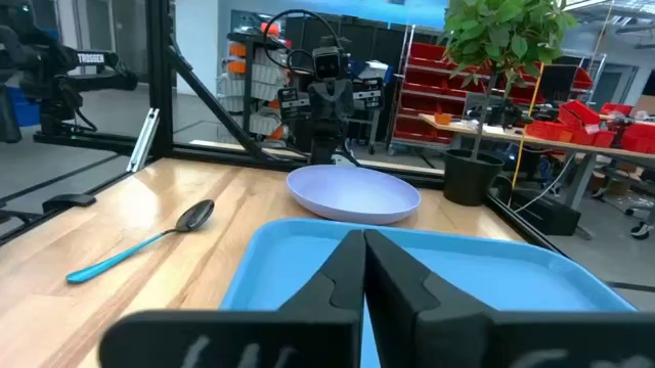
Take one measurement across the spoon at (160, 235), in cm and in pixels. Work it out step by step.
Physical size ≈ 17.8 cm
Edge pixels: (74, 283), (213, 207)
Apparent size = √((213 − 74)² + (283 − 207)²) = 158 px
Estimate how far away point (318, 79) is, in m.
0.55
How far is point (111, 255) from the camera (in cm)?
36.8
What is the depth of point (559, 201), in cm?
274.6
